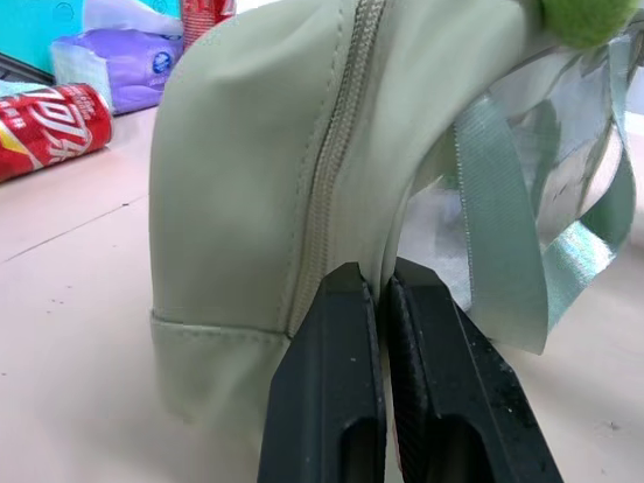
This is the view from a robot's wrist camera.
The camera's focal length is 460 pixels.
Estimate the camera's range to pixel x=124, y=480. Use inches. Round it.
Approx. 7 in.

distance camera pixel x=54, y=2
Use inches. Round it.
Approx. 19 in.

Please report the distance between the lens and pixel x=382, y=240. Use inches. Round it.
Approx. 4 in.

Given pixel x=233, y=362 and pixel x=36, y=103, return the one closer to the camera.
Pixel x=233, y=362.

